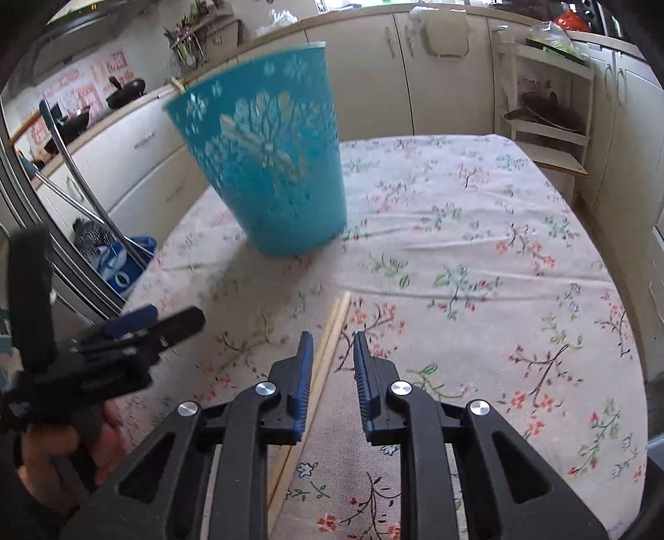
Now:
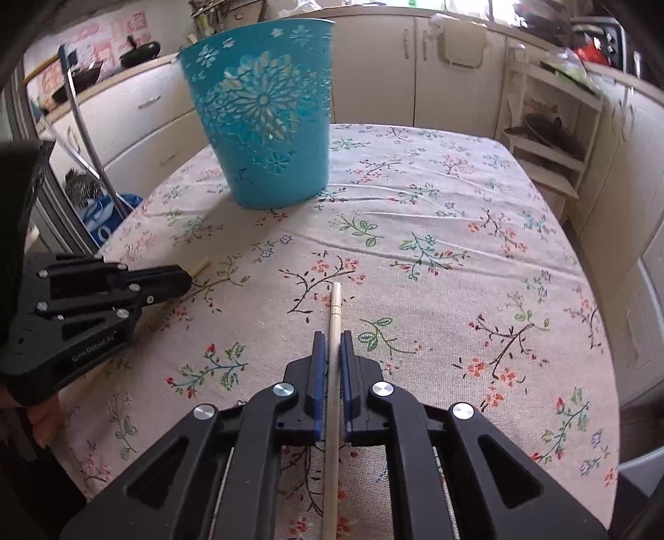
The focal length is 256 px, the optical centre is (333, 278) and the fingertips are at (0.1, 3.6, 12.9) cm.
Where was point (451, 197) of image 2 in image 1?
[474, 216]
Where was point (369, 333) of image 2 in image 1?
[418, 383]
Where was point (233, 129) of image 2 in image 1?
[240, 180]
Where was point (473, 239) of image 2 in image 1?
[503, 261]
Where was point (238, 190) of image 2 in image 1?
[256, 237]
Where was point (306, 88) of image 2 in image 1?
[311, 125]
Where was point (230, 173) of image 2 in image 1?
[245, 223]
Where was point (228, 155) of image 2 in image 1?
[240, 206]
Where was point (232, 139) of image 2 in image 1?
[241, 191]
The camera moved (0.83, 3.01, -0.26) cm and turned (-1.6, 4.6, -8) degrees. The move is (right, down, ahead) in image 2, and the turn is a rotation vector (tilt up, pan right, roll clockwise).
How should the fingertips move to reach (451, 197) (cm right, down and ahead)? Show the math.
In image 1: (474, 216)
Lens distortion: too large to triangulate
Depth by eye ≈ 21.1 cm
Right of the camera ≈ 10.9 cm
Down from the camera ≈ -7.4 cm
From the fingertips = (right, down, depth) - fingertips = (10.9, -7.4, 21.1) - (0.1, 3.6, 12.9) = (10.8, -11.0, 8.2) cm
Between the fingers? no
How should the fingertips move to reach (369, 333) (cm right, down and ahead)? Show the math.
In image 1: (418, 383)
Lens distortion: too large to triangulate
Depth by eye ≈ 13.5 cm
Right of the camera = (x - centre x) * depth / focal length = (369 - 333) * 13.5 / 256 = 1.9 cm
Down from the camera = (y - centre y) * depth / focal length = (333 - 278) * 13.5 / 256 = 2.9 cm
From the fingertips = (right, down, depth) - fingertips = (1.9, 2.9, 13.5) - (0.1, 3.6, 12.9) = (1.8, -0.7, 0.6) cm
Between the fingers? maybe
